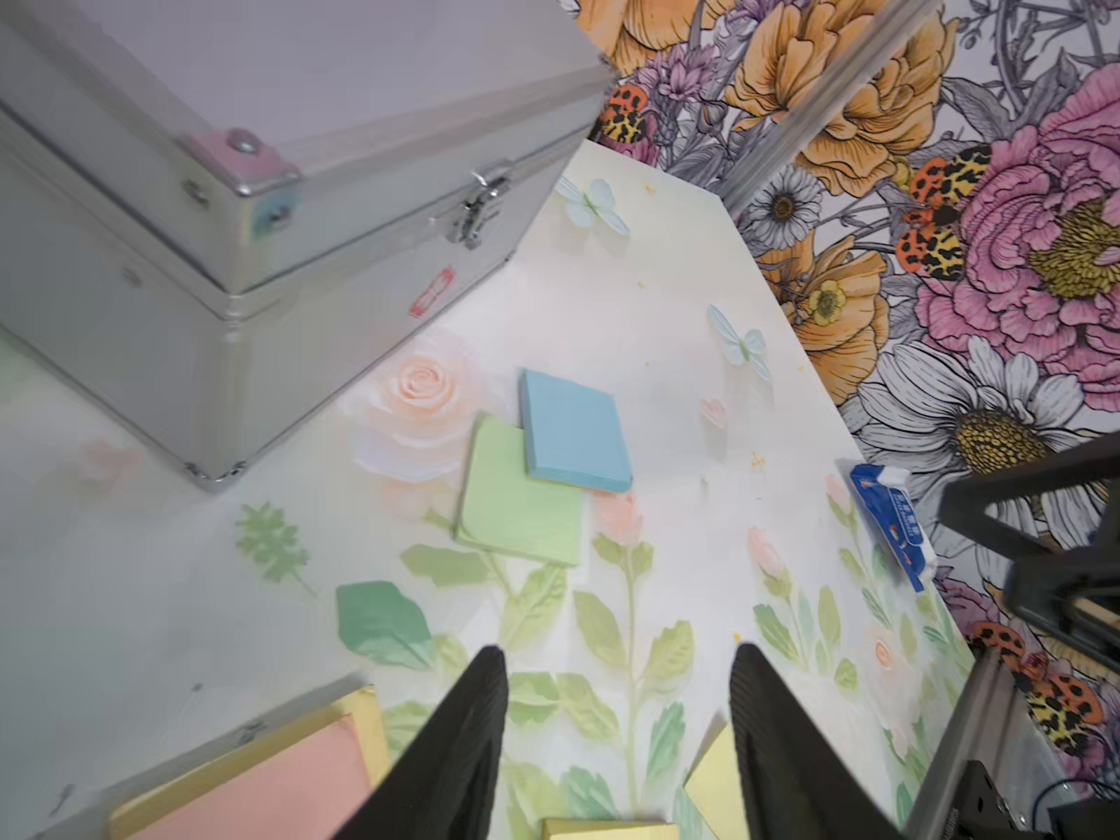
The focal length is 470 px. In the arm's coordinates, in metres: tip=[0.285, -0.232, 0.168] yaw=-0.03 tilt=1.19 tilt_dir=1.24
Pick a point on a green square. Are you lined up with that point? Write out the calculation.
Green square: at (519, 512)
Spot straight below the gripper: (397, 724)
Offset right in the picture ≈ 0.042 m
Offset up in the picture ≈ 0.103 m
Picture right, in the arm's axes = (cos(yaw), sin(yaw)) = (cos(-0.03), sin(-0.03)) = (1.000, -0.030)
Picture up, in the arm's axes = (-sin(yaw), cos(yaw)) = (0.030, 1.000)
Move = offset right · picture right + offset up · picture up = 0.042 · (1.000, -0.030) + 0.103 · (0.030, 1.000) = (0.045, 0.102) m
Target = tip + move = (0.285, -0.232) + (0.045, 0.102) = (0.330, -0.130) m
Distance to move = √(0.045² + 0.102²) = 0.111 m
Lined up (within 0.02 m)? 0.111 ≥ 0.02, so no
